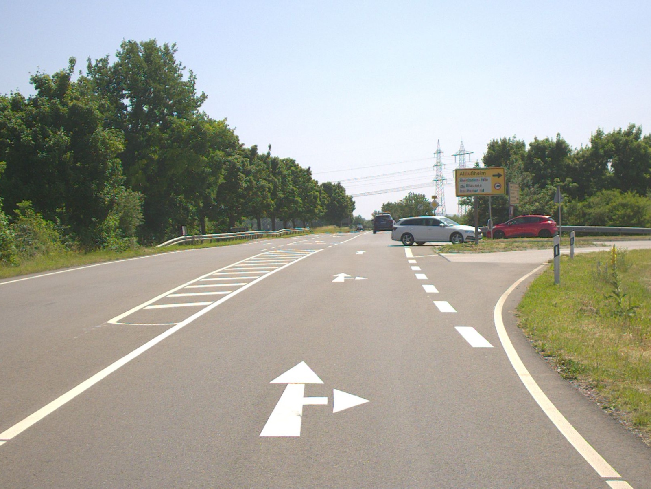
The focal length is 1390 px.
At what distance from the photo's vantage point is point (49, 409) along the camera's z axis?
427 inches

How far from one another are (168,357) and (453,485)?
7.17 metres

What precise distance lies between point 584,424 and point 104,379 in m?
4.66

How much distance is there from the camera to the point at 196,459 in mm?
8744

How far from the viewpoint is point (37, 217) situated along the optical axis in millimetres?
57862

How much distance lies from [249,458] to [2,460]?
1535 millimetres

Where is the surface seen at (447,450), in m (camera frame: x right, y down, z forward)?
(0.80, 1.34, 9.10)

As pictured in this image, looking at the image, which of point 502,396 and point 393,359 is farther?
point 393,359

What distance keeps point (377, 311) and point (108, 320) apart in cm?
454

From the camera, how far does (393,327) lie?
62.1ft

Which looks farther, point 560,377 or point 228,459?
point 560,377

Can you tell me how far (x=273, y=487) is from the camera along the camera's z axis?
25.8 ft

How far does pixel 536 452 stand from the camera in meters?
9.15

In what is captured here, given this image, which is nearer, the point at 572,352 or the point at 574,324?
the point at 572,352

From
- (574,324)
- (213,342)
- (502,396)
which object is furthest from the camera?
(574,324)

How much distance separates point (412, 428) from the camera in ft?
33.0

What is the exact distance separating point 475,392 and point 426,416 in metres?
1.58

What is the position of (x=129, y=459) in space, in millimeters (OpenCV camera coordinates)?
(-1205, 1314, 8609)

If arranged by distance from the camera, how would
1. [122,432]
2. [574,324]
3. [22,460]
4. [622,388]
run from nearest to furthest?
[22,460] → [122,432] → [622,388] → [574,324]

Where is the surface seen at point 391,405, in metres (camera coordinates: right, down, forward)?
(0.54, 1.30, 11.39)

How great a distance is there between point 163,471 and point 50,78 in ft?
194

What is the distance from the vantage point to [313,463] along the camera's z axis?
8653 millimetres

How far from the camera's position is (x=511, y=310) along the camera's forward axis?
2268 centimetres
